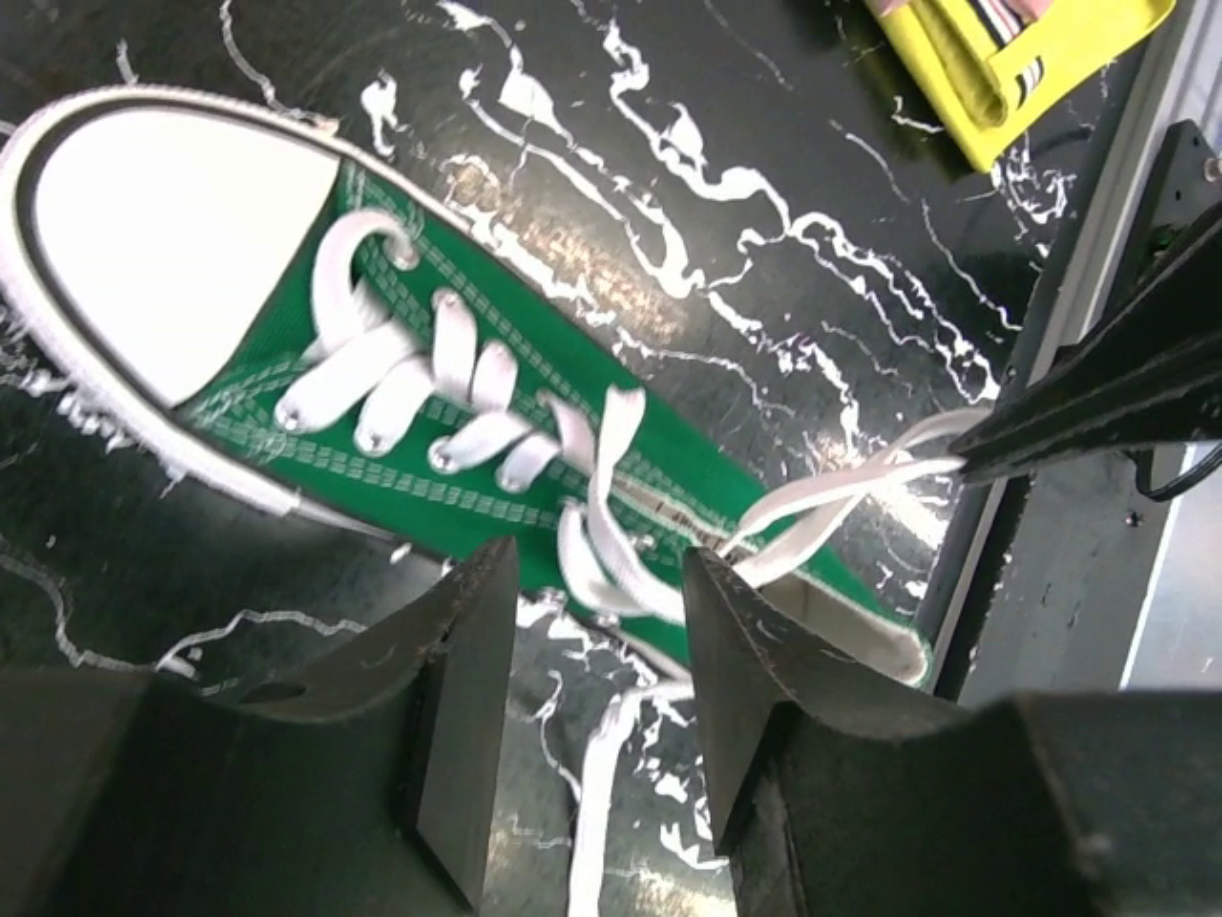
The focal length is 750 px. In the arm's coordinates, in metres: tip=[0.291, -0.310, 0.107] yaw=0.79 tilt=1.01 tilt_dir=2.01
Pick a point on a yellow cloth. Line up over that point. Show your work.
Yellow cloth: at (990, 71)
Spot straight below the gripper: (462, 541)
Offset right in the picture: about 0.209 m
Offset up in the picture: about 0.193 m
Picture right, in the arm's axes = (cos(yaw), sin(yaw)) = (cos(0.79), sin(0.79)) = (0.704, 0.710)
Picture up, in the arm's axes = (-sin(yaw), cos(yaw)) = (-0.710, 0.704)
Move = offset right * picture right + offset up * picture up = 0.209 * (0.704, 0.710) + 0.193 * (-0.710, 0.704) = (0.010, 0.284) m
New position = tip + move = (0.291, -0.310) + (0.010, 0.284) = (0.301, -0.026) m
Distance to move = sqrt(0.010^2 + 0.284^2) = 0.284 m
Lined up to begin with (within 0.02 m)? 0.284 >= 0.02, so no
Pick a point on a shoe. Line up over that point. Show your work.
Shoe: at (260, 297)
Spot straight below the gripper: (462, 541)
Offset right in the picture: about -0.061 m
Offset up in the picture: about 0.056 m
Picture right, in the arm's axes = (cos(yaw), sin(yaw)) = (cos(0.79), sin(0.79)) = (0.704, 0.710)
Picture up, in the arm's axes = (-sin(yaw), cos(yaw)) = (-0.710, 0.704)
Move = offset right * picture right + offset up * picture up = -0.061 * (0.704, 0.710) + 0.056 * (-0.710, 0.704) = (-0.083, -0.004) m
New position = tip + move = (0.291, -0.310) + (-0.083, -0.004) = (0.208, -0.314) m
Distance to move = sqrt((-0.083)^2 + (-0.004)^2) = 0.083 m
Lined up to begin with (within 0.02 m)? 0.083 >= 0.02, so no
